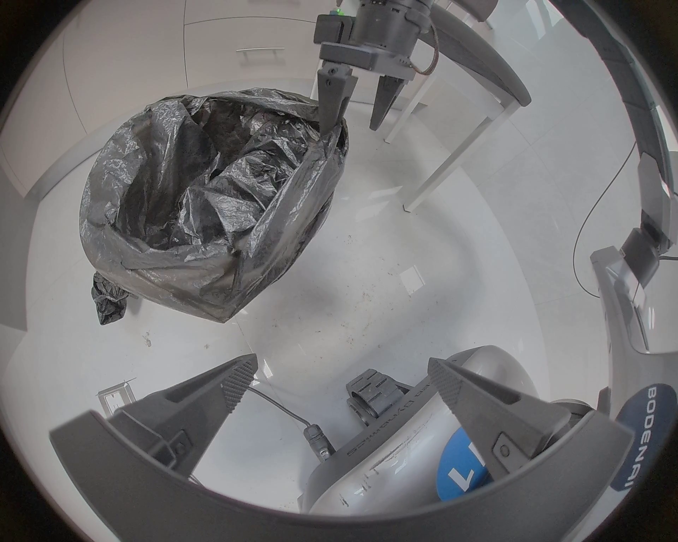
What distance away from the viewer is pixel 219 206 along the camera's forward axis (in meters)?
0.112

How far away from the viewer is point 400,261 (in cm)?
48.1

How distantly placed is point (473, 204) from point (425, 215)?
43.3 cm

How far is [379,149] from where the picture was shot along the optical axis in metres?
0.620

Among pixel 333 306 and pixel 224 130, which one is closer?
pixel 224 130

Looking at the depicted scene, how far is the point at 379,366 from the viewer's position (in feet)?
1.233

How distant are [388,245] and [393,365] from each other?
305 mm

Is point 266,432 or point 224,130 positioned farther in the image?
point 266,432

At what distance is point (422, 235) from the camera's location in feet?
1.789

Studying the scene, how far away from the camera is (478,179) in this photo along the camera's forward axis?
0.819 metres

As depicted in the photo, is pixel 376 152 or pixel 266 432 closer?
pixel 266 432

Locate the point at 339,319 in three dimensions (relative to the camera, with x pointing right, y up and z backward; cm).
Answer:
(0.1, -10.0, -37.8)

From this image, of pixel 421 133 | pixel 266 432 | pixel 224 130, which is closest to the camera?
pixel 224 130

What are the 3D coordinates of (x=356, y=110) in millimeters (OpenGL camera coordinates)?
(79, 755, -685)

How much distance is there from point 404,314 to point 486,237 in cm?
64.9

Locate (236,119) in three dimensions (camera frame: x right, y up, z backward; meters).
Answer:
(-0.119, 0.176, -0.155)

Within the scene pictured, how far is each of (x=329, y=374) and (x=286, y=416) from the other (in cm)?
11.9

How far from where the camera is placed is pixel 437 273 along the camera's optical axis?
1.700 feet

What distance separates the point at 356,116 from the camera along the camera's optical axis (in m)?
0.661

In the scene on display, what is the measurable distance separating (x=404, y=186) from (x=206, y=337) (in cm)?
70.5

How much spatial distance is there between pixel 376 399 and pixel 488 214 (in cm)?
105.7

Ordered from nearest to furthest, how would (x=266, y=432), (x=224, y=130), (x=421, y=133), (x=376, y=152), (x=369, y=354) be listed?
(x=224, y=130) → (x=266, y=432) → (x=369, y=354) → (x=376, y=152) → (x=421, y=133)

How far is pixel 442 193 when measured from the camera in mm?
674
